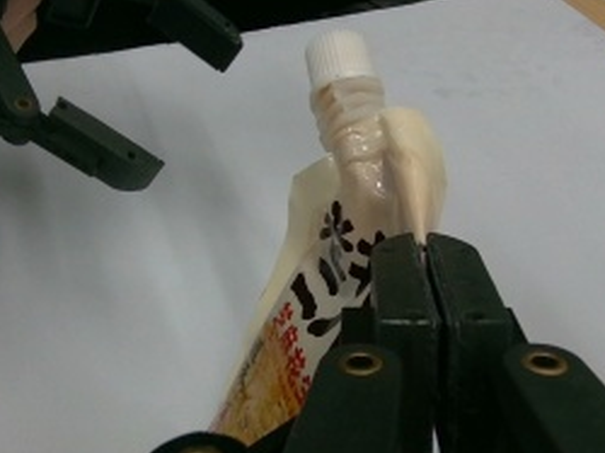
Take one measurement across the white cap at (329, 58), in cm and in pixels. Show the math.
Real size ≈ 1.7 cm
Edge pixels: (308, 63), (367, 50)
Size in the image = √((367 - 308)² + (63 - 50)²) = 60 px
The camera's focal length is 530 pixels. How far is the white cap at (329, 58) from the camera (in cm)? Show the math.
Depth = focal length × real size / size in the image = 530 × 1.7 / 60 = 15.0 cm
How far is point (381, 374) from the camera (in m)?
0.068
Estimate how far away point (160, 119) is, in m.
0.325
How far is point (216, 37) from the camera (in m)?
0.248
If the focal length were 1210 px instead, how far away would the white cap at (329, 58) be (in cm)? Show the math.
Depth = focal length × real size / size in the image = 1210 × 1.7 / 60 = 34.3 cm
